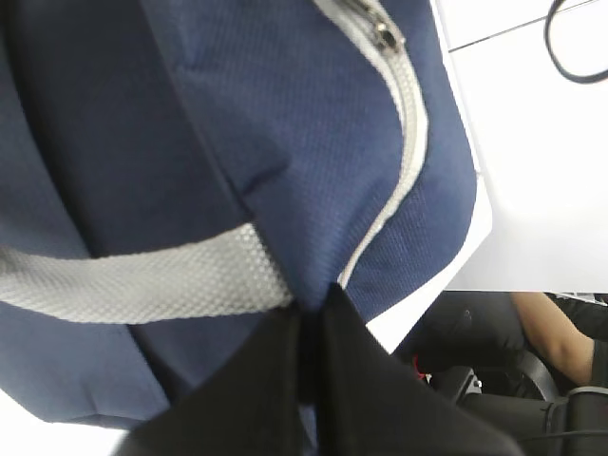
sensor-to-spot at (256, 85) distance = 10.7cm
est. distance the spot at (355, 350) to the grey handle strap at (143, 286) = 5.9cm
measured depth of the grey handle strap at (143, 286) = 11.7cm
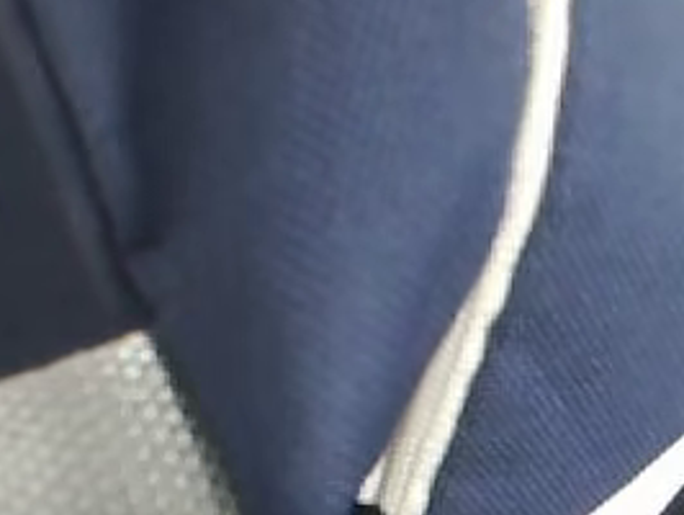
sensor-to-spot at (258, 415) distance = 10.7cm
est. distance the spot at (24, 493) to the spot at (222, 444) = 1.9cm
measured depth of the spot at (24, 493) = 11.2cm
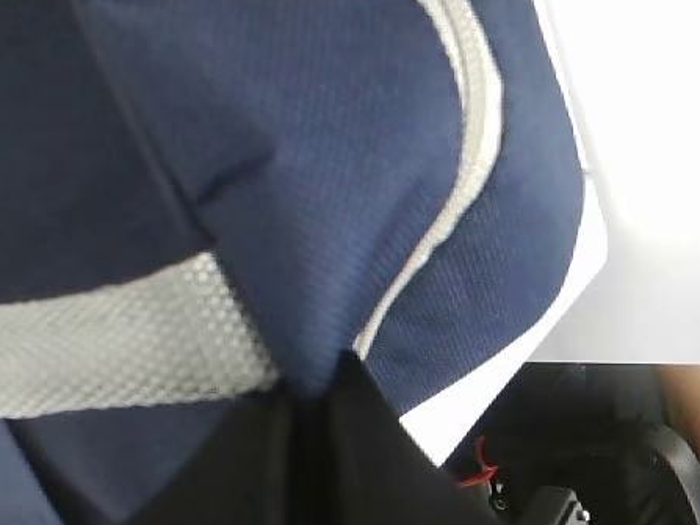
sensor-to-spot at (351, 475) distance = 8.4cm
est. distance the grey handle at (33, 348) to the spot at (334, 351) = 4.8cm
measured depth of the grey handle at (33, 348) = 12.0cm
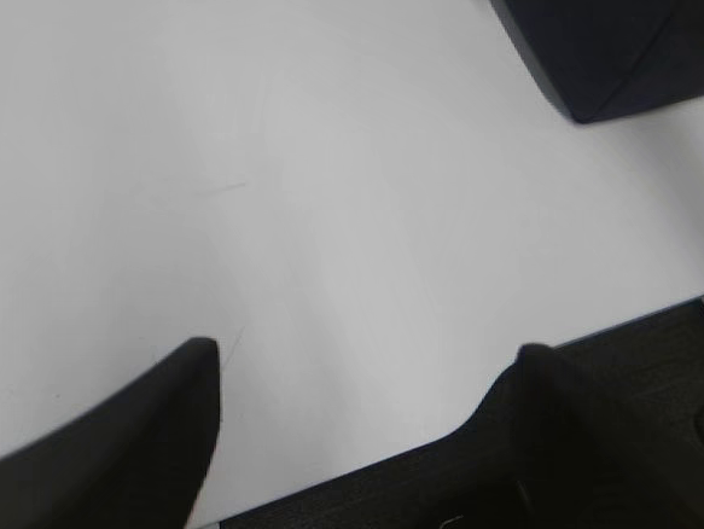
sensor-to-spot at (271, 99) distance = 41.8cm
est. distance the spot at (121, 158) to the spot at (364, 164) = 16.3cm
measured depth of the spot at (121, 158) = 40.2cm
